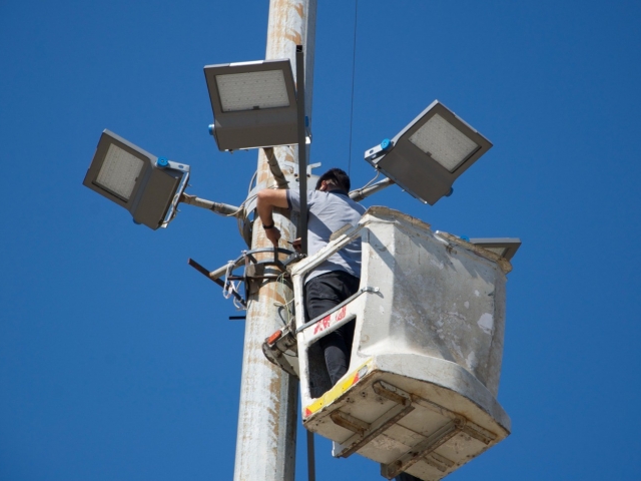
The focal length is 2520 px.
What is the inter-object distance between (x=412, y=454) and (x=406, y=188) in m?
3.41

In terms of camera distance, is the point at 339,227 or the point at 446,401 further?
the point at 339,227

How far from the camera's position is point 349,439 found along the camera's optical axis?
47.5 feet

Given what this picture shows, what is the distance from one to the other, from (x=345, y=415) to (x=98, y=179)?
13.0 ft

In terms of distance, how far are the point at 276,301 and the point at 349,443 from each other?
2.69 m

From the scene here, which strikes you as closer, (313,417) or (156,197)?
(313,417)

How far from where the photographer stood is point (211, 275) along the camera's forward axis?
1785 cm

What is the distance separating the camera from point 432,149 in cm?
1733

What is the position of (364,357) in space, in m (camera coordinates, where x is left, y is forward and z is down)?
(-0.24, 13.80, 0.64)

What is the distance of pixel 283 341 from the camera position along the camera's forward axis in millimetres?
15696

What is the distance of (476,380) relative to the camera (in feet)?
46.2

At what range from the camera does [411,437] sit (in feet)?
47.5

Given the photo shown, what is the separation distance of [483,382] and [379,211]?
1.17 m

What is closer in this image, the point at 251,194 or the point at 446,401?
the point at 446,401

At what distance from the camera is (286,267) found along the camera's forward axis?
53.8 feet

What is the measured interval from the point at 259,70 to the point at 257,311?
2301 mm

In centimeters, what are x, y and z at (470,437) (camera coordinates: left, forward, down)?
(-84, 1422, 111)

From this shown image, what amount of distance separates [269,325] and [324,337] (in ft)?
6.49

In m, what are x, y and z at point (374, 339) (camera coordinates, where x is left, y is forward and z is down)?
(-0.30, 13.94, 0.55)

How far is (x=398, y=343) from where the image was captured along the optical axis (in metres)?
13.9

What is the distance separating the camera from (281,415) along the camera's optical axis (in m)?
16.0
